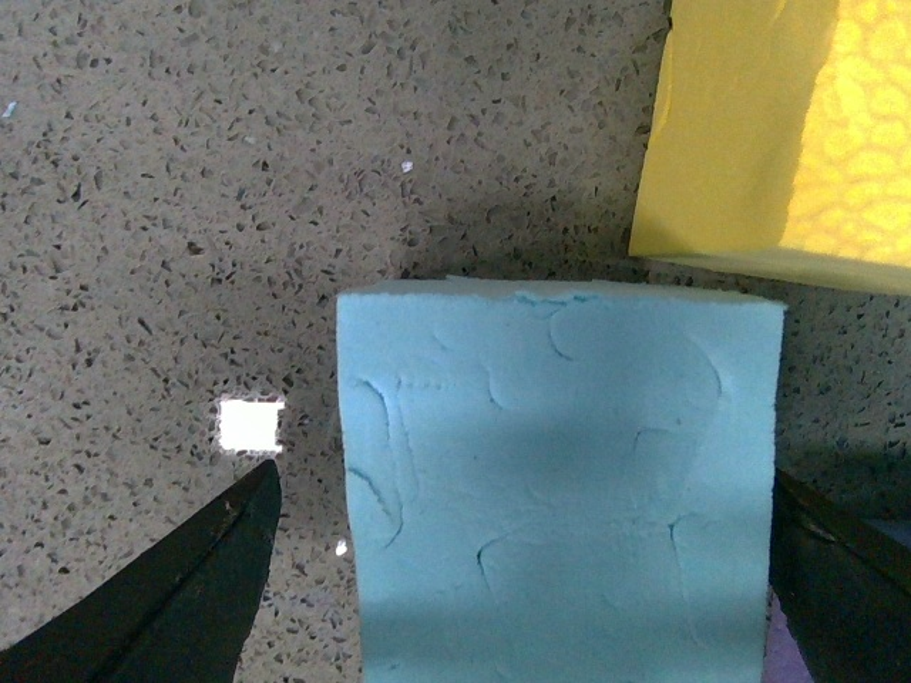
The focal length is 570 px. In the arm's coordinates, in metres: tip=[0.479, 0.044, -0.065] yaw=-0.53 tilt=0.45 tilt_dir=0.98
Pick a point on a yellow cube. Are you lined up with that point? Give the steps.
Yellow cube: pixel (776, 128)
Spot straight below the gripper: (500, 475)
Offset right in the image ≈ 0.032 m
Offset up in the image ≈ 0.054 m
Image right, in the arm's axes = (cos(yaw), sin(yaw)) = (cos(-0.53), sin(-0.53)) = (0.863, -0.506)
Image up, in the arm's axes = (-sin(yaw), cos(yaw)) = (0.506, 0.863)
Move = offset right * image right + offset up * image up = 0.032 * (0.863, -0.506) + 0.054 * (0.506, 0.863) = (0.055, 0.030) m
New position = tip + move = (0.479, 0.044) + (0.055, 0.030) = (0.534, 0.074) m
Distance to move = sqrt(0.055^2 + 0.030^2) = 0.063 m
Lined up (within 0.02 m)? 0.063 >= 0.02, so no
